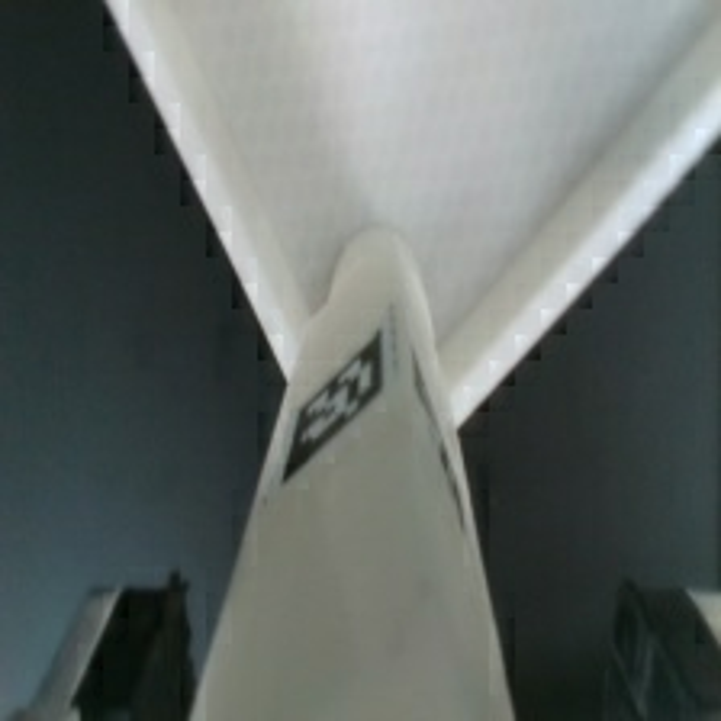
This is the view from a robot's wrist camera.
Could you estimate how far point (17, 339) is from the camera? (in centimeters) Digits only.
18.2
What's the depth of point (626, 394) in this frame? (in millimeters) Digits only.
182
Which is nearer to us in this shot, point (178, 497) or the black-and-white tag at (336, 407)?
black-and-white tag at (336, 407)
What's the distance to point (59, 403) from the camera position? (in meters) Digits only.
0.186
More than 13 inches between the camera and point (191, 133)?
no
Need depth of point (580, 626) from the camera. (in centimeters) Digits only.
20.0
